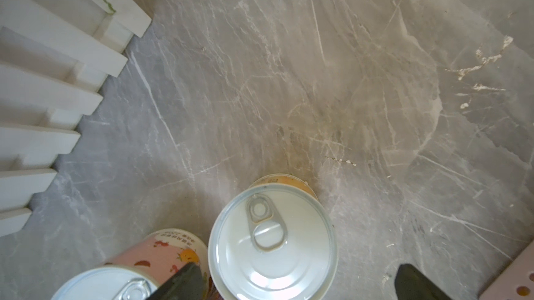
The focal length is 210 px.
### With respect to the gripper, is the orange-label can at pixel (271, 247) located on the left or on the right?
Left.

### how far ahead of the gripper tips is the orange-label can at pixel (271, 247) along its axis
Around 0.024 m.

